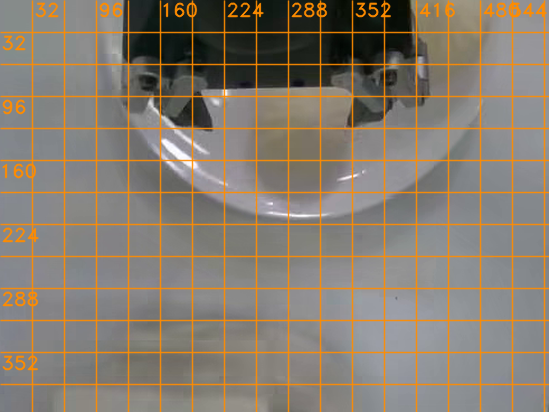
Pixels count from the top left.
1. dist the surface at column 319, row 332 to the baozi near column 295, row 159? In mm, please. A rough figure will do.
Just about 158 millimeters.
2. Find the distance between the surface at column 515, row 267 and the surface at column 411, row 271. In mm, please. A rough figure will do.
approx 95 millimeters
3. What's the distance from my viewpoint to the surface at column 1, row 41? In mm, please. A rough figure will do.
It's roughly 321 millimeters from the lens.
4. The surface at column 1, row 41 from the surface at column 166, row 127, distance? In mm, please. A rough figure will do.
Best guess: 167 millimeters.
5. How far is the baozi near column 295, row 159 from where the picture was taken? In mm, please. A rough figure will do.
Approximately 311 millimeters.
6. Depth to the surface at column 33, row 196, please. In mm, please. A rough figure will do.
Around 334 millimeters.
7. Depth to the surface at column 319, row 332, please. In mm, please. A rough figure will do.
Around 337 millimeters.
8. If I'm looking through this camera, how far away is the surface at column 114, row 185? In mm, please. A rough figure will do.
Its depth is about 331 millimeters.
